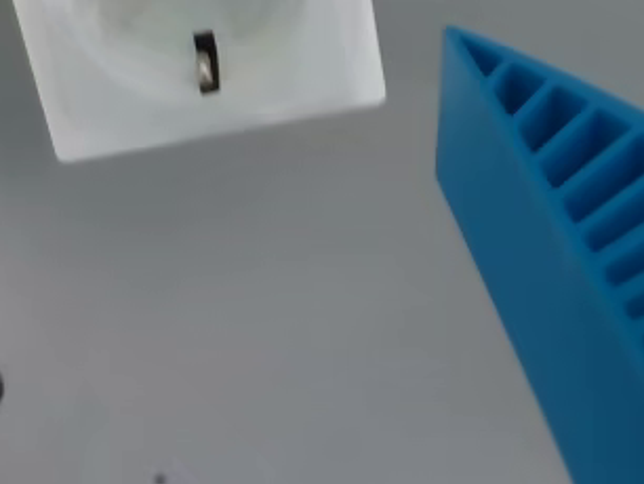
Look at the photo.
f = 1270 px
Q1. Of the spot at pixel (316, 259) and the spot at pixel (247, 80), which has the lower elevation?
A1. spot at pixel (316, 259)

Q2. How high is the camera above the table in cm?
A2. 25

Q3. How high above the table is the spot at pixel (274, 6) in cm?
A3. 4

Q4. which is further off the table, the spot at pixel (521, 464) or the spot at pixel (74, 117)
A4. spot at pixel (74, 117)

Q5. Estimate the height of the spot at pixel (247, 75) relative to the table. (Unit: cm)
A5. 5

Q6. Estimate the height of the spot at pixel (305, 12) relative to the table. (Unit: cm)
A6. 5

